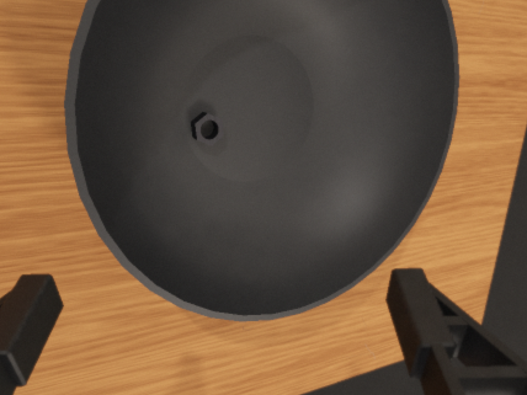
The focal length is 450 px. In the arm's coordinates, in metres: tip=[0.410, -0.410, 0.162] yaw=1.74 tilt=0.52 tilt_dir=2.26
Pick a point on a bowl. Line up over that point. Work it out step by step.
Bowl: pixel (289, 91)
Going straight down, the gripper lands at: (138, 185)
Error right in the image ≈ 0.080 m
Error up in the image ≈ 0.033 m
Image right, in the arm's axes = (cos(yaw), sin(yaw)) = (cos(1.74), sin(1.74)) = (-0.168, 0.986)
Image up, in the arm's axes = (-sin(yaw), cos(yaw)) = (-0.986, -0.168)
Move = error right × image right + error up × image up = 0.080 × (-0.168, 0.986) + 0.033 × (-0.986, -0.168) = (-0.046, 0.073) m
New position = tip + move = (0.410, -0.410) + (-0.046, 0.073) = (0.364, -0.337) m
Distance to move = √((-0.046)² + 0.073²) = 0.086 m
Lined up already (within 0.02 m)? 0.086 ≥ 0.02, so no
